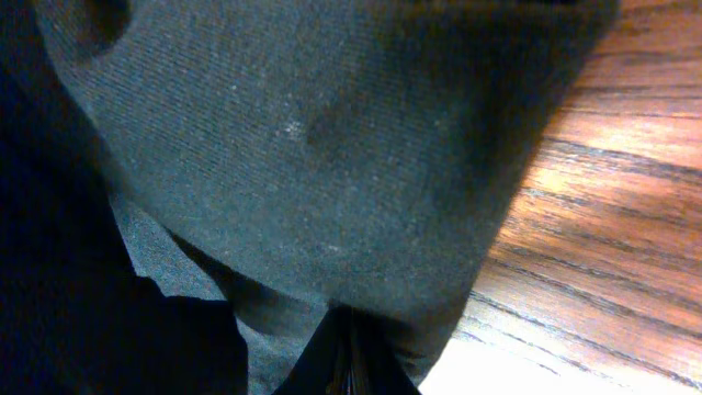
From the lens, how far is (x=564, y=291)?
6.5 cm

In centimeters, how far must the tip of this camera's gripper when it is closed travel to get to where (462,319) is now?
3.0

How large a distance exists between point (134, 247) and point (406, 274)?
0.330ft

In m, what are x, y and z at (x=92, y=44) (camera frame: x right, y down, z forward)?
(-0.058, -0.034, 0.079)

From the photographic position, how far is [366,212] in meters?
0.072

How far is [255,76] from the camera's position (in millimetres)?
67

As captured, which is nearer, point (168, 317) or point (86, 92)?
point (86, 92)

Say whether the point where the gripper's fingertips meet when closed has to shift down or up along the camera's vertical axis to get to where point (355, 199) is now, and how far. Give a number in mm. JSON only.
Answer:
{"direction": "up", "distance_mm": 34}

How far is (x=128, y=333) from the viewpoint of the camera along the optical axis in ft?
0.339

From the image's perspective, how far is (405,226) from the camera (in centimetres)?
7.1

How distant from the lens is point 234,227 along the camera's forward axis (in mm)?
93

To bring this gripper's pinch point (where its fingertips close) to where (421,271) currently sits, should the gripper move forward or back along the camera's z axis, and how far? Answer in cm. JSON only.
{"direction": "back", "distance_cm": 1.7}

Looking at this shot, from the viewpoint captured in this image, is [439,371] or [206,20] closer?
[206,20]

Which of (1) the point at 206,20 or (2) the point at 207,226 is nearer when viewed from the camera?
(1) the point at 206,20

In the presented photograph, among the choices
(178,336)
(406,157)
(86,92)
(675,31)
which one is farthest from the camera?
(178,336)

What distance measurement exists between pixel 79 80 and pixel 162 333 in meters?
0.075

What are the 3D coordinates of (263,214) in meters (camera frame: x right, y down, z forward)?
(-0.020, 0.004, 0.085)

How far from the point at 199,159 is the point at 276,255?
1.20 inches

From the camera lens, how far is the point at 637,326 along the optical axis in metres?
0.060

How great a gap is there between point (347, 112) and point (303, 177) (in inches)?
0.70

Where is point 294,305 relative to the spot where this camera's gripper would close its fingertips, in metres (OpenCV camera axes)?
(-0.016, -0.002, 0.011)

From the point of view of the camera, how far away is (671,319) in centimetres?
5.7

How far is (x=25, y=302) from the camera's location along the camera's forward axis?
0.090 m

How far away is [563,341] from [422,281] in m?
0.029

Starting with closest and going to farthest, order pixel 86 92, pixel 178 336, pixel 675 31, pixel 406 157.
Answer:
1. pixel 675 31
2. pixel 406 157
3. pixel 86 92
4. pixel 178 336

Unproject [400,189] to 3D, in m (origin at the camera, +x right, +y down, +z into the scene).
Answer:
(0.010, -0.001, 0.067)

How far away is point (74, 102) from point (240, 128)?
0.052 meters
